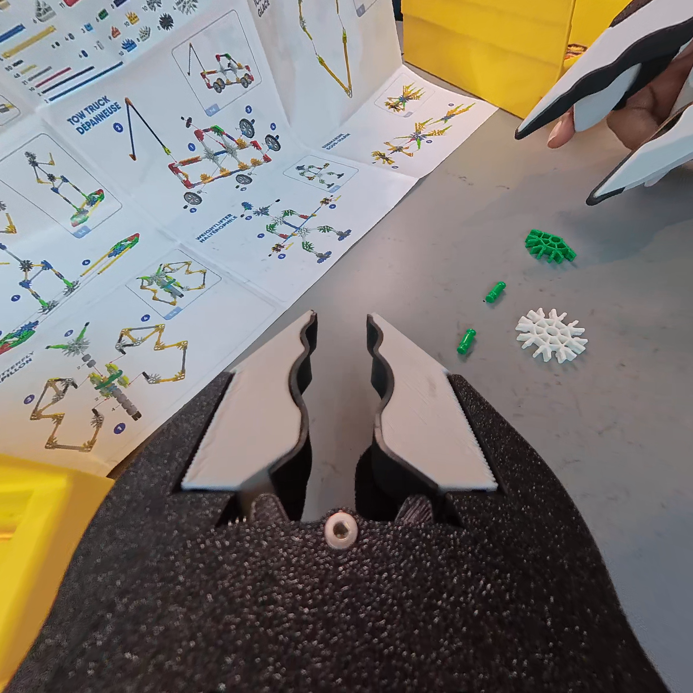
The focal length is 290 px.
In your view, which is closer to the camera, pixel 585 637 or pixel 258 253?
pixel 585 637

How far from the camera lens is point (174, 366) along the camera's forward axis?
0.204m

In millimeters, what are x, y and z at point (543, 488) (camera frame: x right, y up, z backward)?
(43, -31, -63)

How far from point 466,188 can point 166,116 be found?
0.283 m

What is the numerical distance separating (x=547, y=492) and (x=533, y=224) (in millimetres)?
247

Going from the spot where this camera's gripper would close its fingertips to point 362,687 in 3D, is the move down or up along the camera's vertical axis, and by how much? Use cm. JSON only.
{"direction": "down", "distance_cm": 5.8}

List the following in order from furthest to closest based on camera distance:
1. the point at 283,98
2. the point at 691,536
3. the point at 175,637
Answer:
1. the point at 283,98
2. the point at 691,536
3. the point at 175,637

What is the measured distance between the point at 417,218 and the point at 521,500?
0.248 m

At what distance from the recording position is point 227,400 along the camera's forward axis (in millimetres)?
85

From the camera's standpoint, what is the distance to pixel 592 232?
0.228 meters

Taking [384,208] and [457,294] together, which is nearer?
[457,294]

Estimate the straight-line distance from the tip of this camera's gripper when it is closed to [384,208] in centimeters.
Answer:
16.9

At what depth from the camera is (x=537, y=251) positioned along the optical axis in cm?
22.2

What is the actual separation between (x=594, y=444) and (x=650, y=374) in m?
0.059

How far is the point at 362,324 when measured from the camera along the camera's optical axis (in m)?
0.207

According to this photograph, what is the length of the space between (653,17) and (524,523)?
27.4 cm

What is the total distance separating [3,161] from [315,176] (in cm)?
24.9

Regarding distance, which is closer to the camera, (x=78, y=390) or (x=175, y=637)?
(x=175, y=637)

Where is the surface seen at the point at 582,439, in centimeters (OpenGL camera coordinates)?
(12.4, -4.9, -15.3)

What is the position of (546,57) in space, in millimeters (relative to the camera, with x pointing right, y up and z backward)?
(189, 273, -275)

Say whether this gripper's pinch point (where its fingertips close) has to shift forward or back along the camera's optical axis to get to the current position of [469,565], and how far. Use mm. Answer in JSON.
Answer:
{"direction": "back", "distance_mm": 105}

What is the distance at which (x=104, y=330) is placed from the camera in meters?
0.225

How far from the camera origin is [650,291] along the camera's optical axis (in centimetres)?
19.5

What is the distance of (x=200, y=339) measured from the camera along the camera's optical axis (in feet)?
0.702

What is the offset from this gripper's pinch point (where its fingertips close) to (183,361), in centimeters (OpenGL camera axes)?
(-11.5, -2.5, -5.3)

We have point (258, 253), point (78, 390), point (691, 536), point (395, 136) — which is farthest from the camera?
point (395, 136)

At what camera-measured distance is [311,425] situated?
174 mm
